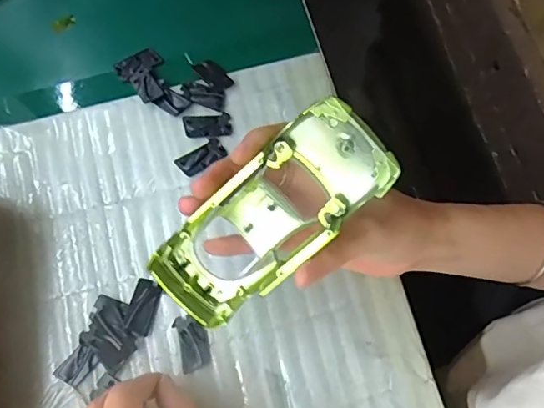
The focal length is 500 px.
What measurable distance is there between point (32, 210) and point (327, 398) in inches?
9.10

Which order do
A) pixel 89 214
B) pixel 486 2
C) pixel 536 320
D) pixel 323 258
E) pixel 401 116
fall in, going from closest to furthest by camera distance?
1. pixel 323 258
2. pixel 89 214
3. pixel 536 320
4. pixel 486 2
5. pixel 401 116

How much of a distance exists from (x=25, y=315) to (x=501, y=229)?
1.002 feet

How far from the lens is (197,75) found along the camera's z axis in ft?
1.216

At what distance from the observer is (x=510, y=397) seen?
27.7 centimetres

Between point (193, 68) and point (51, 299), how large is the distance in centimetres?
19.1

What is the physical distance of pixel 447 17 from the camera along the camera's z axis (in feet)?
2.609

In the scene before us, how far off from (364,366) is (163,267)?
136 mm

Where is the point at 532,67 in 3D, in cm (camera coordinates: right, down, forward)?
(31.7, -16.6, 60.5)

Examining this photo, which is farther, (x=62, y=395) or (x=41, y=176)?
(x=41, y=176)

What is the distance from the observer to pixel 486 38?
69.6cm

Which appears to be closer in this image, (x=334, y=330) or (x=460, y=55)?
(x=334, y=330)

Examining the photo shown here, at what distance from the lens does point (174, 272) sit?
0.878 feet

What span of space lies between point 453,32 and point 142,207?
64.4cm

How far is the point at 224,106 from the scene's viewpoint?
361 mm

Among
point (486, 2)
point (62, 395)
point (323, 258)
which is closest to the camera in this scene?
point (323, 258)

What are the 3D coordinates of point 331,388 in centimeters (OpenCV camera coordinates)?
(3.6, 11.0, 29.6)

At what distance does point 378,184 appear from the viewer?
0.233 meters

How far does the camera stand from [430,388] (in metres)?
0.298

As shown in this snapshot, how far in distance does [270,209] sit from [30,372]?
0.187 m

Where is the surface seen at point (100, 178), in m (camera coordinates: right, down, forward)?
(-0.119, -0.017, 0.347)

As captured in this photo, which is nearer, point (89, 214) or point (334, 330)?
point (334, 330)

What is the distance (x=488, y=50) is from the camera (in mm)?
701
